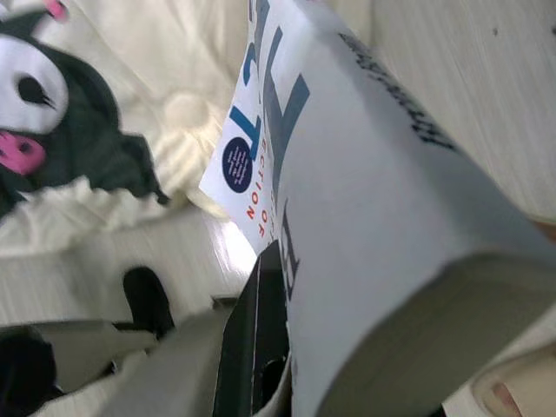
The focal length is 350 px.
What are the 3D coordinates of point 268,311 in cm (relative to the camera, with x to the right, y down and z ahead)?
(-0.2, 2.1, 6.9)

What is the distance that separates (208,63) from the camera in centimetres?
23.7

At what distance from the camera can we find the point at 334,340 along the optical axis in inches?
1.95

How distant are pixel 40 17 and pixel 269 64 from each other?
0.758ft

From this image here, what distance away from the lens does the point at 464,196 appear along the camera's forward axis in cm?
4.3

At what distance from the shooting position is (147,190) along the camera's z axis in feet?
1.163

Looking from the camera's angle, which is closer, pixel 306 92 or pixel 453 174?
pixel 453 174

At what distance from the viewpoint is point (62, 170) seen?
12.55 inches

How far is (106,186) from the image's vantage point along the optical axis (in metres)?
0.341

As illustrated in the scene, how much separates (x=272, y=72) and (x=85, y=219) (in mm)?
376

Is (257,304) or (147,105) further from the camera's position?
(147,105)

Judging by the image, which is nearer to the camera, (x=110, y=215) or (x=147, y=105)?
(x=147, y=105)

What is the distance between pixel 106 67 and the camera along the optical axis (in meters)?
0.264

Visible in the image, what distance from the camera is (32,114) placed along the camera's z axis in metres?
0.274

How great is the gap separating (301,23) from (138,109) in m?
0.250

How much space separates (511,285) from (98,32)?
0.285m

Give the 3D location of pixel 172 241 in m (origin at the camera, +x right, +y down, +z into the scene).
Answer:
(-0.187, 0.068, 0.624)

